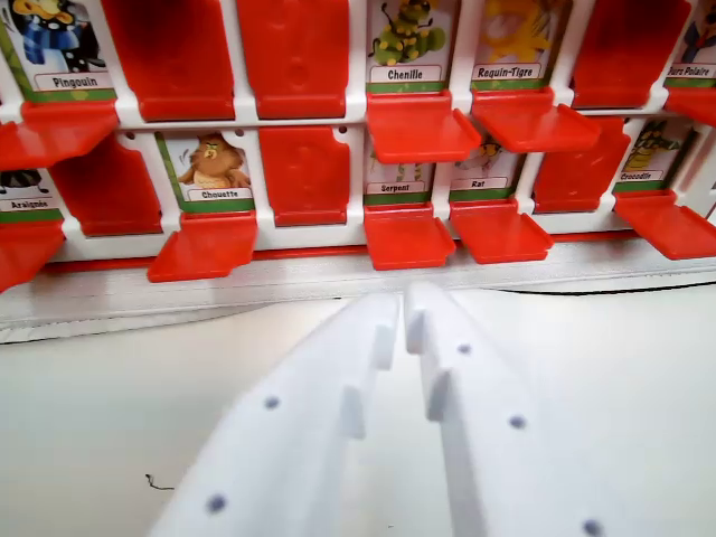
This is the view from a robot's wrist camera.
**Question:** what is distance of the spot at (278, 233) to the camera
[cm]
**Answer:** 14.0 cm

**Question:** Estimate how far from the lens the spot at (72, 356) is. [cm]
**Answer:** 15.7 cm

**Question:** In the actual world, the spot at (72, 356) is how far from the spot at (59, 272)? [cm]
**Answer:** 3.7 cm

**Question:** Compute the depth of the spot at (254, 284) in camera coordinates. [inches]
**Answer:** 6.0 in

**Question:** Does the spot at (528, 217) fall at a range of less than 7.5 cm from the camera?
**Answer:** no

